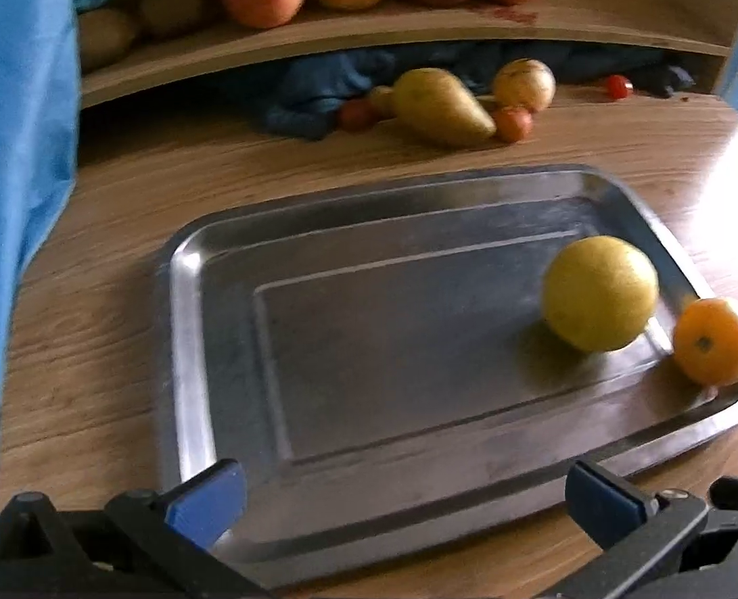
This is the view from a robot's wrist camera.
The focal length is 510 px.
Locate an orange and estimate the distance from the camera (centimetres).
column 714, row 341, 20.1 centimetres

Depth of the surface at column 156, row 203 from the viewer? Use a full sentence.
From where the picture was taken, the surface at column 156, row 203 is about 31.3 centimetres away.

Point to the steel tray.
column 212, row 347

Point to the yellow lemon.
column 601, row 293

